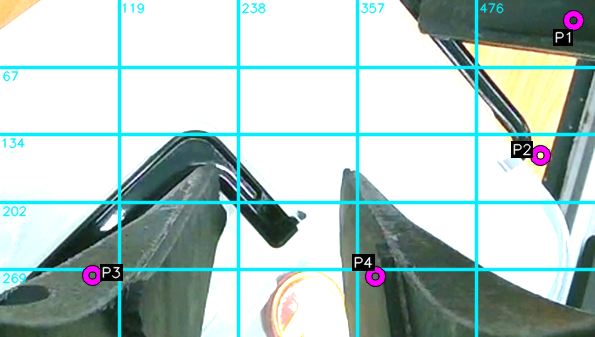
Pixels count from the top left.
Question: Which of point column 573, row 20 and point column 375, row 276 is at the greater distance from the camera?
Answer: point column 573, row 20

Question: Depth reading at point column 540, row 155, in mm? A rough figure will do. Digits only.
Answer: 375

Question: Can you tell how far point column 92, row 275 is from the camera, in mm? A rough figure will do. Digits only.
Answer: 83

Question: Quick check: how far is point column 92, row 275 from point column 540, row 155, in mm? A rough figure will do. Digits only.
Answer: 343

